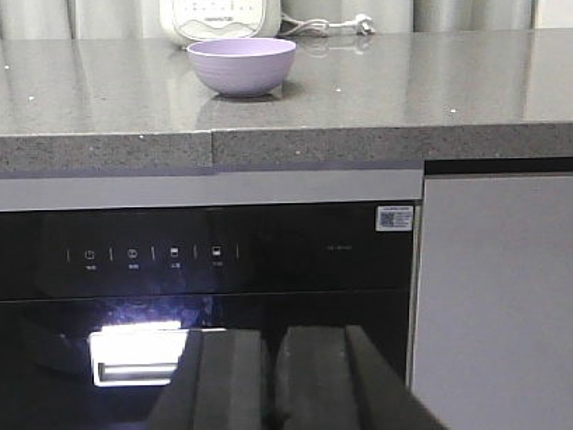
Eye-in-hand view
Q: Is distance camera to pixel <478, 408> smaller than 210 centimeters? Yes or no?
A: Yes.
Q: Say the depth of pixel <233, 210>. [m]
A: It's 0.762 meters away.
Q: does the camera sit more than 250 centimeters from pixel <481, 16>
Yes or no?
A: No.
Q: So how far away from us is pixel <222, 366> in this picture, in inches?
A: 3.9 inches.
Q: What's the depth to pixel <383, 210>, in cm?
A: It's about 76.5 centimeters away.
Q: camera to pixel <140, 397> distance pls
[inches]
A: About 33.5 inches.
